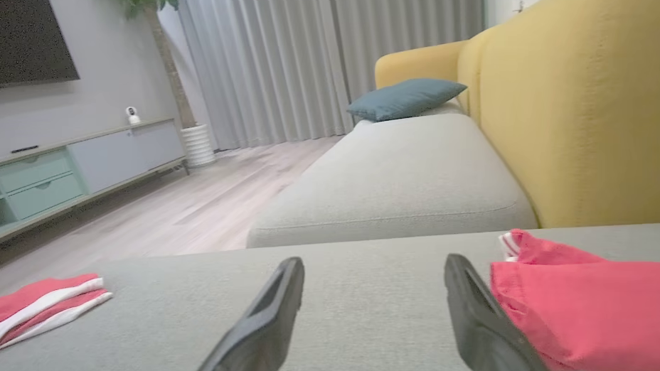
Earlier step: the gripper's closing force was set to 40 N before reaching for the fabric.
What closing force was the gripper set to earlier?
The gripper's closing force was set to 40 N.
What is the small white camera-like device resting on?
The low cabinet
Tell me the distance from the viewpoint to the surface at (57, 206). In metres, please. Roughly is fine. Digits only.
2.2
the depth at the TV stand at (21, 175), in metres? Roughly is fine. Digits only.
2.0
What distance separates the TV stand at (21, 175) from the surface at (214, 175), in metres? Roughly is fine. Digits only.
1.2
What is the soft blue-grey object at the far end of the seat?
It is a cushion.
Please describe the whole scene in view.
The view looks along a light grey sofa with a yellow backrest in a living room, with two dark gripper fingers in the foreground. Red fabric lies on the seat at both the left and right sides. Further back are a cushion, long grey curtains, a potted plant and a low cabinet beneath a dark screen.
